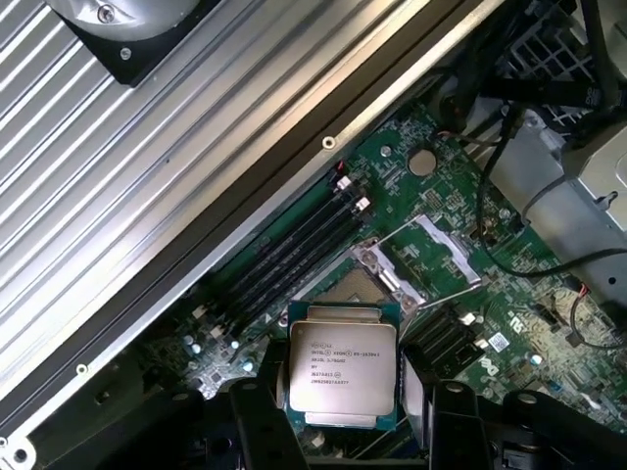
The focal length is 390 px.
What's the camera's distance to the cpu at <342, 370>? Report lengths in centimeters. 14 cm
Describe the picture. A gripper holds a silver computer processor above a green motherboard with an open socket, next to a ridged silver metal surface.
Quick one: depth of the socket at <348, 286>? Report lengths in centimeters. 30 cm
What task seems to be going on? Installing or removing a CPU
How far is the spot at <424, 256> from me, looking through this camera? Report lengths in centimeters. 30 cm
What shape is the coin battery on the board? Round, like a disc
